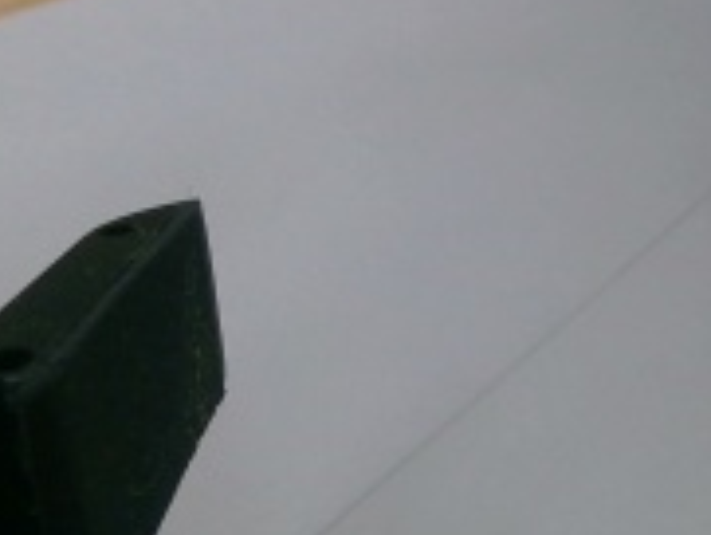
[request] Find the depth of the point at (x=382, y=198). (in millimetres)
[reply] Its depth is about 342 mm.
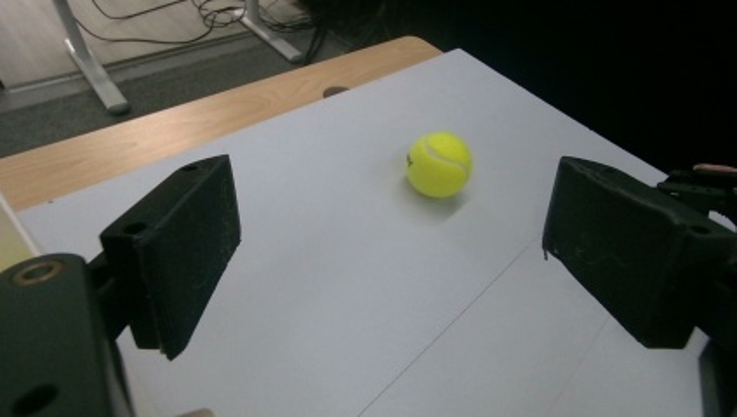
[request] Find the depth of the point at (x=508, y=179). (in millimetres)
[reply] Its depth is about 442 mm.
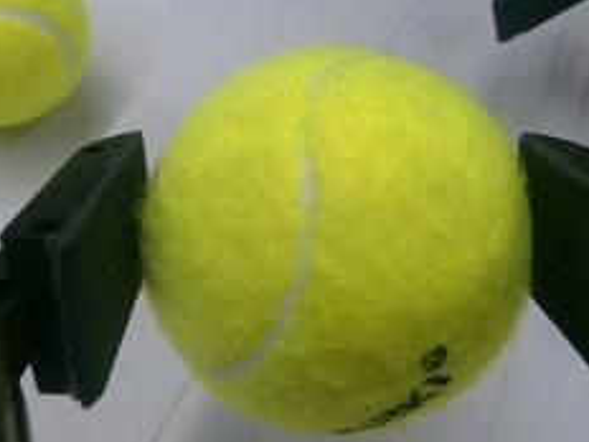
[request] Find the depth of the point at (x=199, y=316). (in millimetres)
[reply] Its depth is about 90 mm.
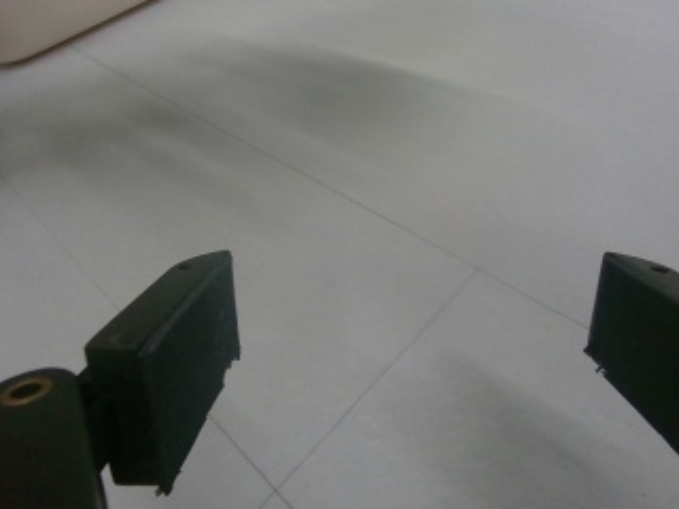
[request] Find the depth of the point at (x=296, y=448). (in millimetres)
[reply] Its depth is about 128 mm.
